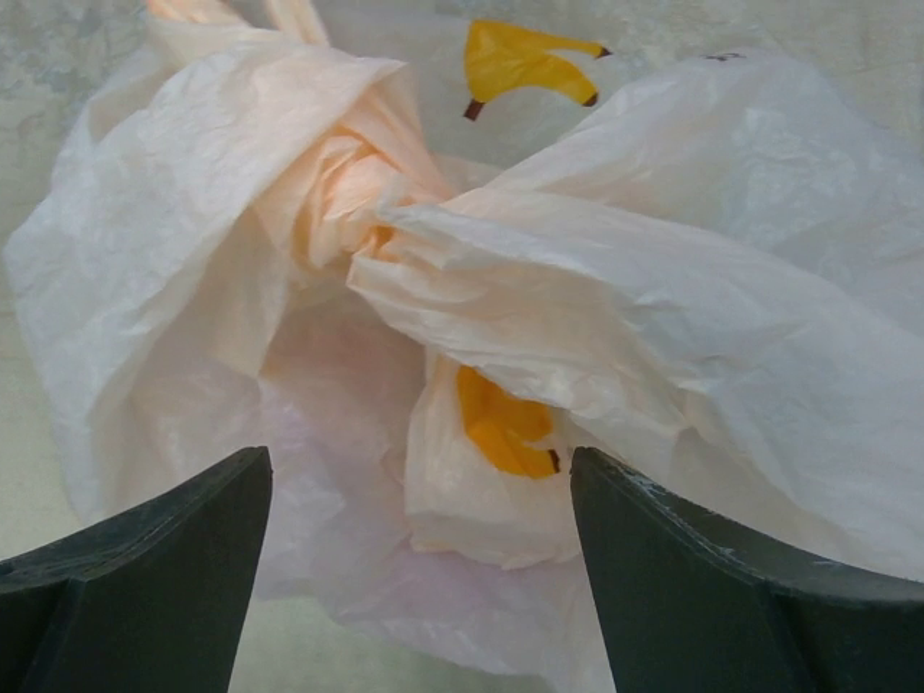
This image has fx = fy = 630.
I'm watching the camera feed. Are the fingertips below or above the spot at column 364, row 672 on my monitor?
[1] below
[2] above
[2]
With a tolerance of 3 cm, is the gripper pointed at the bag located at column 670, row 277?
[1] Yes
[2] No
[2]
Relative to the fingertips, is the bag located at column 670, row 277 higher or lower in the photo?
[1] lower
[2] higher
[2]
